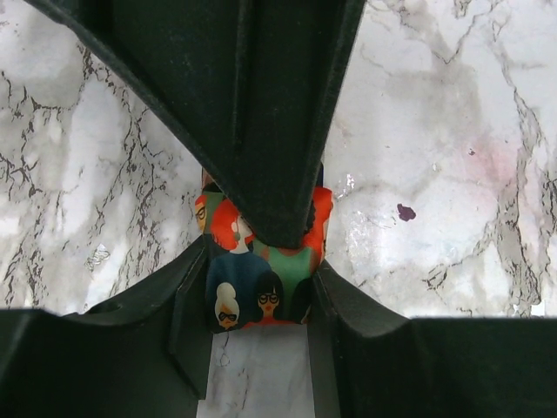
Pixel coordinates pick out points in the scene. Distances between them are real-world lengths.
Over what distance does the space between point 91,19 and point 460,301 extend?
6.74 inches

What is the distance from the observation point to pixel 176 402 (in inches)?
3.38

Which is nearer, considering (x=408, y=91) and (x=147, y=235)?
(x=147, y=235)

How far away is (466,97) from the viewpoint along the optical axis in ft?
0.591

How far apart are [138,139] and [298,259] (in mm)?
101

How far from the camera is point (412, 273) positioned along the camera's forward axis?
157 millimetres

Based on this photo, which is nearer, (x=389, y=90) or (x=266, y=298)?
(x=266, y=298)

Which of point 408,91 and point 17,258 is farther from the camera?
point 408,91

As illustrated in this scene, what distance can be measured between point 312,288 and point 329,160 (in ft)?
0.244

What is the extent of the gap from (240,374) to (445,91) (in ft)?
0.568

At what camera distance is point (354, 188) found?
0.164 m

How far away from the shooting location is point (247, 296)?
0.361 feet

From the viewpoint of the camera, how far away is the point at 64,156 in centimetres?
15.5

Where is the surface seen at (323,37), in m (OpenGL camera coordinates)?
(0.010, 0.040, -0.076)

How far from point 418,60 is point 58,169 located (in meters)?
0.188

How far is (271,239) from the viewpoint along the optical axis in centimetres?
10.9

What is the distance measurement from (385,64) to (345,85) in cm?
2.6

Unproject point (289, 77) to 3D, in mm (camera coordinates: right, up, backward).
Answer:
(2, 33, -84)

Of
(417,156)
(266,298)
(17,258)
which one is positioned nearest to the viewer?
(266,298)

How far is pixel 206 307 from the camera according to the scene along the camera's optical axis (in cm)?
11.0

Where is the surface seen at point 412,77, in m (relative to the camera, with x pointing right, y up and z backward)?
(0.070, 0.072, -0.180)

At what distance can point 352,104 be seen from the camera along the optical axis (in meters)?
0.174

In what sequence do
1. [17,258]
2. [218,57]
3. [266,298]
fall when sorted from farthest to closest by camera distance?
1. [17,258]
2. [266,298]
3. [218,57]
